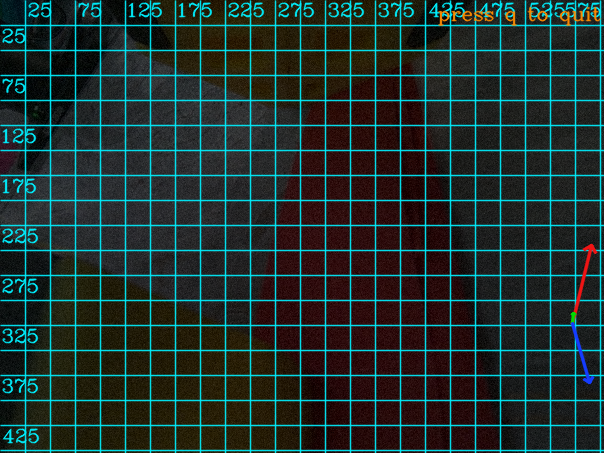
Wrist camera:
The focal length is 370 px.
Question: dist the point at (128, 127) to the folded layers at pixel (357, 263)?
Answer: 16.1 cm

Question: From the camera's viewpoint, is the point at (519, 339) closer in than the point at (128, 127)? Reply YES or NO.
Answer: YES

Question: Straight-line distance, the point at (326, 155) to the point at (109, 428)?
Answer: 5.9 cm

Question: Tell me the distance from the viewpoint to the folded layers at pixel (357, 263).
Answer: 6.5 cm

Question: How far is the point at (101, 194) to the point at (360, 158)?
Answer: 15.9 cm

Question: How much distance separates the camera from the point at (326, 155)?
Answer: 7.8 cm

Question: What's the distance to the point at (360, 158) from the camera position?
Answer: 7.1 cm

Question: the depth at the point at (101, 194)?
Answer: 18.6 cm

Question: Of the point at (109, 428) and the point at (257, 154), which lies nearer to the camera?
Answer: the point at (109, 428)

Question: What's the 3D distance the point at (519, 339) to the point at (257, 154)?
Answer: 7.3 cm

